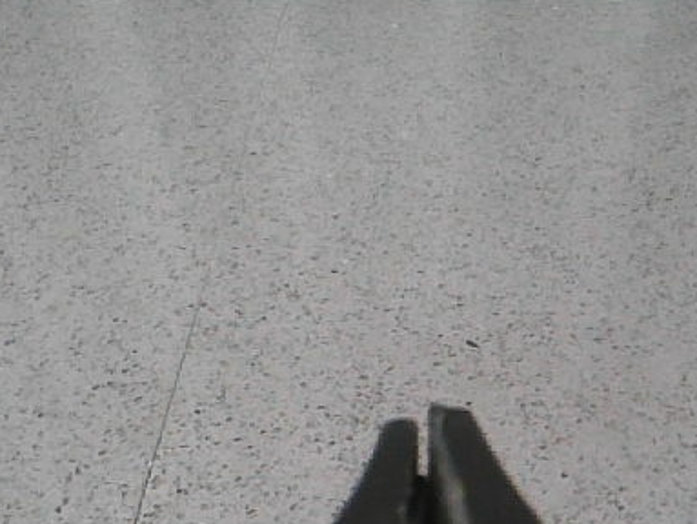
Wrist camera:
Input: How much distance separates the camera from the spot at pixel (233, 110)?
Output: Around 54.7 cm.
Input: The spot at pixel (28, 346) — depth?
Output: Somewhere near 39.8 cm.
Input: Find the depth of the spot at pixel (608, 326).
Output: Somewhere near 39.4 cm.
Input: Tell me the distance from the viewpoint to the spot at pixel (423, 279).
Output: That's 42.2 cm.
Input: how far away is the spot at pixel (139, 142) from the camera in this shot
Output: It's 52.1 cm away.
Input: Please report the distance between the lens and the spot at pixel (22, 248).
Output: About 45.0 cm from the camera.
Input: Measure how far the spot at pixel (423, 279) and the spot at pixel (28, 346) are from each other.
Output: approx 17.6 cm
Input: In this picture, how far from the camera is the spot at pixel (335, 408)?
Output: It's about 36.4 cm away.
